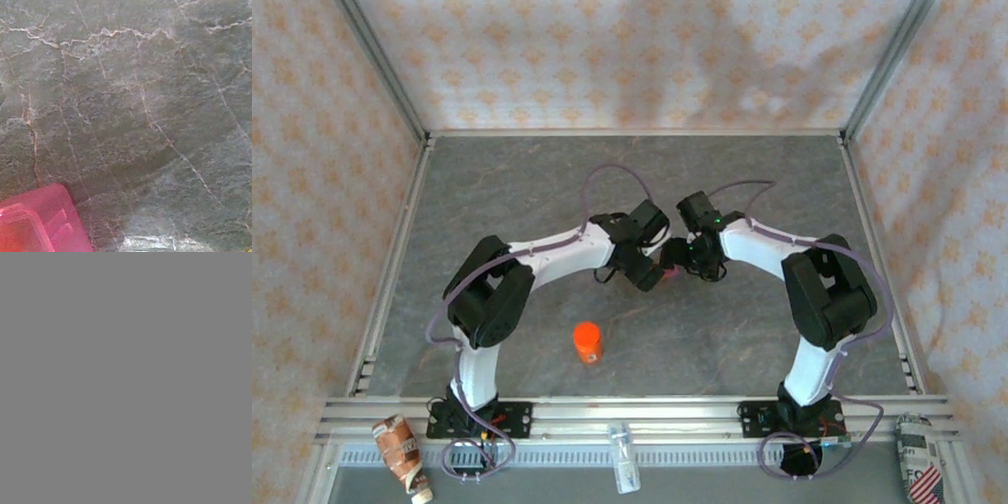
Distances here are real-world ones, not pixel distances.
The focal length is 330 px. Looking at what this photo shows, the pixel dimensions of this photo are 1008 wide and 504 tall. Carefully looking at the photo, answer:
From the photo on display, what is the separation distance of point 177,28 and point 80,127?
0.132ft

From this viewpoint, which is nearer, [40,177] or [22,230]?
[22,230]

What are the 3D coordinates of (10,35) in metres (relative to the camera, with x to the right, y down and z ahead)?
(-0.035, -0.028, 0.100)

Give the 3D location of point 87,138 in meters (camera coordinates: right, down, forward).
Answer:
(-0.012, 0.004, 0.100)

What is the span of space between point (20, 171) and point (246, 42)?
0.080m

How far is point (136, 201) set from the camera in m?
0.100

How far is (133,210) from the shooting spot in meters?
0.101

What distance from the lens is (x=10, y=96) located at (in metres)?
0.104

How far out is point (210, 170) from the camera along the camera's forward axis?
92 millimetres

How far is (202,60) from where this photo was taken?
8.7 centimetres

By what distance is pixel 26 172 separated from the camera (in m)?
0.109

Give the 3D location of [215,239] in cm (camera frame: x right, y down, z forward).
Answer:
(2.7, 3.4, 9.6)

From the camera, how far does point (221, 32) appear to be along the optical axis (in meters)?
0.084

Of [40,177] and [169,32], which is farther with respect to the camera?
[40,177]

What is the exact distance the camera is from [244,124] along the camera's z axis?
87 mm

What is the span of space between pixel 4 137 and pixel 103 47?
4.6 centimetres

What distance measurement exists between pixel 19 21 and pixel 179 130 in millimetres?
57

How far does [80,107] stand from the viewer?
0.324 feet

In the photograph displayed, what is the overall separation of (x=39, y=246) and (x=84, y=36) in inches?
2.34

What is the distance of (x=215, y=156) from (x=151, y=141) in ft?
0.061
